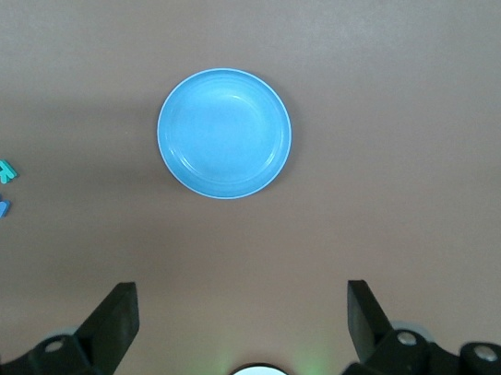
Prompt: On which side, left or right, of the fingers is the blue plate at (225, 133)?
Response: left

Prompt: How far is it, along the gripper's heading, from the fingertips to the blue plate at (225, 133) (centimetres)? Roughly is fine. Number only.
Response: 39

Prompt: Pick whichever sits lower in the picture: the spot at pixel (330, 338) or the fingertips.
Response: the spot at pixel (330, 338)

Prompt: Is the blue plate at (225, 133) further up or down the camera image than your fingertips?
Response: up

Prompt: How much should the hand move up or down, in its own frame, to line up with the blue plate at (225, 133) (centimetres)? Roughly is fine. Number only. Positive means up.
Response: 5

